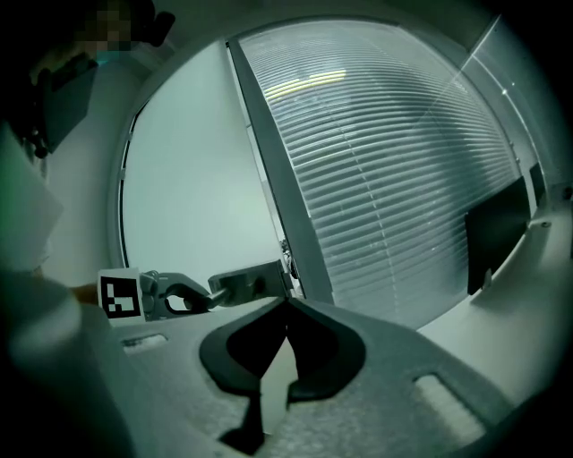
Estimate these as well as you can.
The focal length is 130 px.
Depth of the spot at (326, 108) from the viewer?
0.280 m
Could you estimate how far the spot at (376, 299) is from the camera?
0.258 m
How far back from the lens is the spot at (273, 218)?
0.308 m
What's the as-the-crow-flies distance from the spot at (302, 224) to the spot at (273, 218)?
0.070 m
